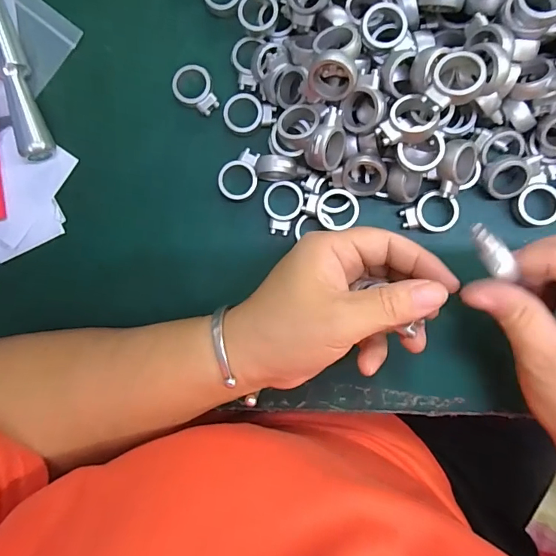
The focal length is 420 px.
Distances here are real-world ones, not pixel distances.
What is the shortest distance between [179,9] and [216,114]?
0.259 ft

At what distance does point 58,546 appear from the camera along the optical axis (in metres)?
0.168

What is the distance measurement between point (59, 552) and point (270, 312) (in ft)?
0.406

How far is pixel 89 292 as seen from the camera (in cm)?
28.9

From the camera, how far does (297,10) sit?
9.33 inches

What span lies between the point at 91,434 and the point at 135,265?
109mm

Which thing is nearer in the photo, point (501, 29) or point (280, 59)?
point (501, 29)

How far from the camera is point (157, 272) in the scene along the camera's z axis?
286 mm

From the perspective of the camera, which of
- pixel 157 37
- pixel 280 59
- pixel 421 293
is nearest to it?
pixel 421 293

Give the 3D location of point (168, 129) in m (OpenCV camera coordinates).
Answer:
(-0.075, -0.103, 0.276)

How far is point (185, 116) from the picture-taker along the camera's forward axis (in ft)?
0.893

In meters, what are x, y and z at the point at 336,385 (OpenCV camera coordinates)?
(0.038, 0.067, 0.279)

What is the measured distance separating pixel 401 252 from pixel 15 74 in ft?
0.900

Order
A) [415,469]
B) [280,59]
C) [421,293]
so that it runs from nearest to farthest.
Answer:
[421,293] → [280,59] → [415,469]

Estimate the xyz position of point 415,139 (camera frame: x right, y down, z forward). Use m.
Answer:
(0.076, -0.078, 0.225)

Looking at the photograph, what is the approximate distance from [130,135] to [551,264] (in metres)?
0.259

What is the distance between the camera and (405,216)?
26.2 centimetres

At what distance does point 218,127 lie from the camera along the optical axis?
0.887 ft

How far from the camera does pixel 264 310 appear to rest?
8.52 inches

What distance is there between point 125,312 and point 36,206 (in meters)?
0.095

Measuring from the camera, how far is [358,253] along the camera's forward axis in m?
0.219

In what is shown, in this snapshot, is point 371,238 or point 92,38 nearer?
point 371,238

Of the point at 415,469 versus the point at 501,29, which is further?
the point at 415,469
